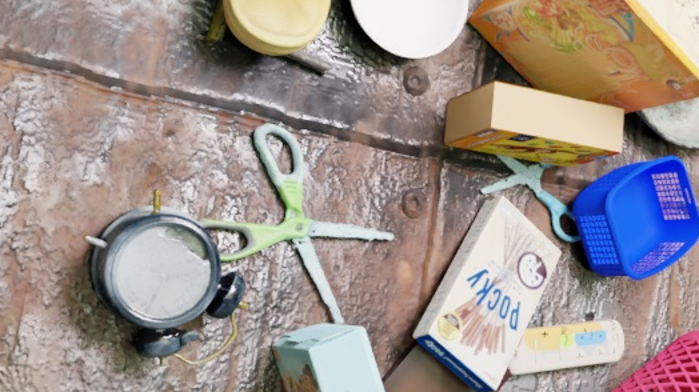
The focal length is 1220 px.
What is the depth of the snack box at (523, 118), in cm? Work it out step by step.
Edges: (446, 109), (623, 140)
True span across the line of sight ≈ 15.5 cm
Span in the image = √((623 - 446)² + (140 - 109)²) = 180 px
Distance = focal length · true span / span in the image = 1220 · 15.5 / 180 = 105.1 cm
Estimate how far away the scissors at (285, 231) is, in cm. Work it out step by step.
Edges: (256, 152), (394, 236)
True span across the line of sight ≈ 12.8 cm
Span in the image = √((394 - 256)² + (236 - 152)²) = 162 px
Distance = focal length · true span / span in the image = 1220 · 12.8 / 162 = 96.4 cm
